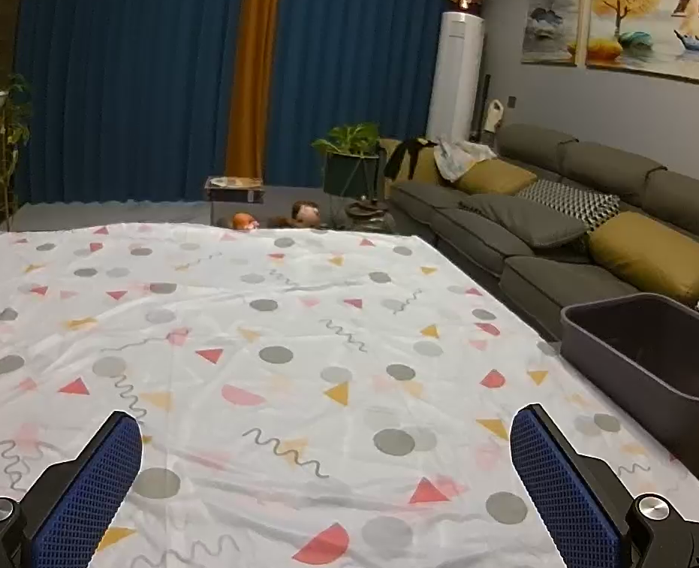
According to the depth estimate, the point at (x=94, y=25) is 249 centimetres from the camera.
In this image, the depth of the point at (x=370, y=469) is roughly 30 centimetres.
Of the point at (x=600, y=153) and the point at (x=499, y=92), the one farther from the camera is the point at (x=499, y=92).
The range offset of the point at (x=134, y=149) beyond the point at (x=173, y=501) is 270 centimetres.
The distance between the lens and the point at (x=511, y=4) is 294 centimetres.
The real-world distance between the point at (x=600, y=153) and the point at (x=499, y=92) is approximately 135 centimetres.
